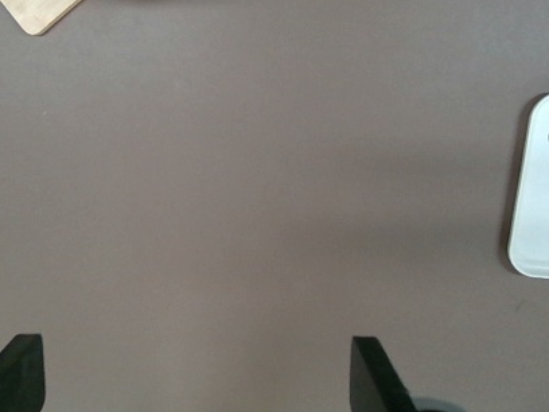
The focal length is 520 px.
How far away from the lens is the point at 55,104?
1.966 feet

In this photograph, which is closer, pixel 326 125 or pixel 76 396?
pixel 326 125

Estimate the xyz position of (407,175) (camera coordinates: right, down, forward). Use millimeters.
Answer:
(156, -37, 632)

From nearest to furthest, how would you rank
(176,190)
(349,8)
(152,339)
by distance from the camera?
1. (349,8)
2. (176,190)
3. (152,339)

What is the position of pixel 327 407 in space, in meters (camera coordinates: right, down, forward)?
(0.067, 0.258, 0.699)

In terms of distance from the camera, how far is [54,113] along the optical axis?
1.974ft

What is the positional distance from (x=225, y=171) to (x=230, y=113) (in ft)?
0.228

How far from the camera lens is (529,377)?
0.696 m

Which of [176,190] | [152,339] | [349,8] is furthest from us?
[152,339]

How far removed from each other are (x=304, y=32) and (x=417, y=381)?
45.6cm

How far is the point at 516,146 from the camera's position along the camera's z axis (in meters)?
0.628

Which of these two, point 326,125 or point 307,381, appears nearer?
point 326,125

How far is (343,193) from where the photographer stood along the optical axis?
25.00 inches

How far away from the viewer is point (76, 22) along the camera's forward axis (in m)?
0.578

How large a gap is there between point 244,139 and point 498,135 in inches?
11.68

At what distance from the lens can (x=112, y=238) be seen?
63.9 cm

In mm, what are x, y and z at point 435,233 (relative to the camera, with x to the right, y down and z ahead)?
(192, 32, 650)

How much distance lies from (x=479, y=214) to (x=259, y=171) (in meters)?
0.269

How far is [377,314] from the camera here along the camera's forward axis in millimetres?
671

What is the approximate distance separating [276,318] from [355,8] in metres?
0.384

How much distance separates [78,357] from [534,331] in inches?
22.71

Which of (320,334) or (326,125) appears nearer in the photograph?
(326,125)

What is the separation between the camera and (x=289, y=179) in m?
0.629
